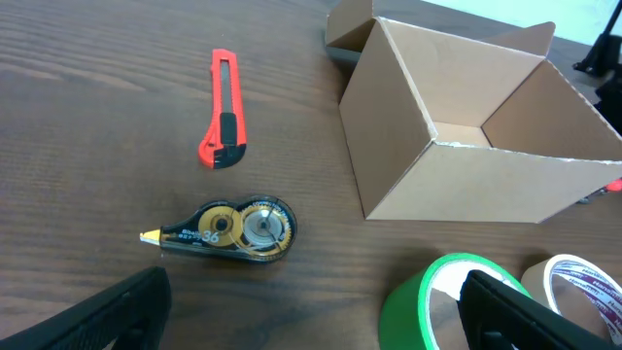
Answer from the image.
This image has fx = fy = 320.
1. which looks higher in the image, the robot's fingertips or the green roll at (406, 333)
the robot's fingertips
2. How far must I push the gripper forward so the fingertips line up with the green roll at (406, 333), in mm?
roughly 50 mm
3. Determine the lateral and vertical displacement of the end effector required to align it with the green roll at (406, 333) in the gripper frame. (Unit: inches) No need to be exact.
right 2 in; down 3 in
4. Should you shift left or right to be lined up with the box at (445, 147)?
right
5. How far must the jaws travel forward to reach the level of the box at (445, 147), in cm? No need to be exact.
roughly 11 cm
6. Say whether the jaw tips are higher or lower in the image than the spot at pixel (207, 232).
lower
